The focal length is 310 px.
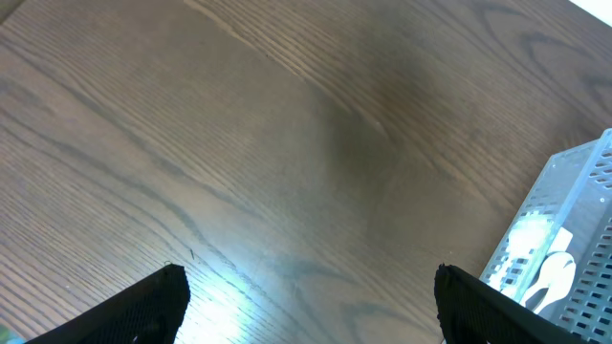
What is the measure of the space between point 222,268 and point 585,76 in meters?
0.579

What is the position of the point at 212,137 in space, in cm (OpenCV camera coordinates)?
(-12.4, -4.6, 40.2)

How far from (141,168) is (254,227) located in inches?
6.39

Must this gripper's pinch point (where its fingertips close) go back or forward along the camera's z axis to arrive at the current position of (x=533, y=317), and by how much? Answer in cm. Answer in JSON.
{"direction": "back", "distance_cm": 3.5}

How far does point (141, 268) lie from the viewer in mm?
372

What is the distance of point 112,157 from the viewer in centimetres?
39.0

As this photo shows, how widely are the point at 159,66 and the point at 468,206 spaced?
0.452m

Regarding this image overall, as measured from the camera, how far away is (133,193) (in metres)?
0.385

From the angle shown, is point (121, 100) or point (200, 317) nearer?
point (200, 317)

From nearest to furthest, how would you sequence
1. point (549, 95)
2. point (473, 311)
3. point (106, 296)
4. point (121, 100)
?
point (473, 311) < point (106, 296) < point (121, 100) < point (549, 95)

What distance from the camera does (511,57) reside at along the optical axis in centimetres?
44.9

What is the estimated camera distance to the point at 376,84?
0.428m

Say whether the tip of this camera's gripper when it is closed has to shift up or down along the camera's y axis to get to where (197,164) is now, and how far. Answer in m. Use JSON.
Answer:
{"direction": "up", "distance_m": 0.043}

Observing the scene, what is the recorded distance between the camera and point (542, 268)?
0.390 meters

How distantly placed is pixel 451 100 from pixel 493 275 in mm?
235

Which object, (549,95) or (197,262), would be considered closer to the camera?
(197,262)

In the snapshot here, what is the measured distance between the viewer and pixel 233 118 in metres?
0.408

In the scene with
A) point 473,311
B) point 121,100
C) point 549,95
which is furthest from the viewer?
point 549,95

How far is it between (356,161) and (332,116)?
68 millimetres

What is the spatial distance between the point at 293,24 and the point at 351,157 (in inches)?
8.08

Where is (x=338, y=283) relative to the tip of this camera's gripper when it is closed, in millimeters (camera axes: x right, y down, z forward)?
(38, 104, 289)

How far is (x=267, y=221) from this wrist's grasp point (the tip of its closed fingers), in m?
0.300

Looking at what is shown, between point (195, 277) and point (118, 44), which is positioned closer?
point (195, 277)

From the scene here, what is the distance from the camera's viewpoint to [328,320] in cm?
37.7

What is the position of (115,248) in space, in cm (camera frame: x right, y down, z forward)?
(-23.4, 9.3, 37.3)

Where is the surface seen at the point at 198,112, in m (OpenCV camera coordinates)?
(-0.144, -0.079, 0.406)

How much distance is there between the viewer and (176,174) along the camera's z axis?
39.2cm
